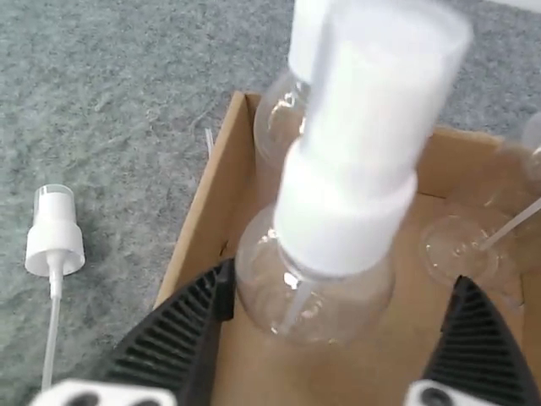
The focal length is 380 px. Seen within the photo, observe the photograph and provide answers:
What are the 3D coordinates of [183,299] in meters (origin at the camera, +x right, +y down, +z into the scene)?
(-0.022, 0.026, 0.103)

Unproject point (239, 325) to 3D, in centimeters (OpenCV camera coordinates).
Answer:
(-1.4, 6.3, 19.5)

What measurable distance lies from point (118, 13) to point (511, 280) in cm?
29.9

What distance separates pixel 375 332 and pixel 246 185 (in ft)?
0.342

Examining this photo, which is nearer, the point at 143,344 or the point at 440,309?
the point at 143,344

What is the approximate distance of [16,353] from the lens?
18.5 centimetres

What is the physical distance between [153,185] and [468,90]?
201 millimetres

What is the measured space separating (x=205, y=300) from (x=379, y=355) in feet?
0.396

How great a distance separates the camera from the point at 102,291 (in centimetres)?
20.3

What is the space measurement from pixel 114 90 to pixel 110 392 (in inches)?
8.80

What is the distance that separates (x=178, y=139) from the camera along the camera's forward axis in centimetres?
24.1

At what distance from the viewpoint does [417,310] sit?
196 mm

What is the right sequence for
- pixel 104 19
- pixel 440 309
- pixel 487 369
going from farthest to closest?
pixel 104 19 > pixel 440 309 > pixel 487 369

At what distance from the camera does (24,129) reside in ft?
0.816

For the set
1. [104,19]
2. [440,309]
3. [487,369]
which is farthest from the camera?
[104,19]

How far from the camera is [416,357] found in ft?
0.615

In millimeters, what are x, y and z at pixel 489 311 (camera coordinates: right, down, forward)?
(57, 28, 98)

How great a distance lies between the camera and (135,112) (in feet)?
0.813

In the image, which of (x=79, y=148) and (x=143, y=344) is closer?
(x=143, y=344)

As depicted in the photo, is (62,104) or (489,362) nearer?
(489,362)

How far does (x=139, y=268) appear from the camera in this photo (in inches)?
8.32

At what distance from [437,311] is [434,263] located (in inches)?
0.95

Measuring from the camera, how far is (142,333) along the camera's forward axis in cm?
9.1
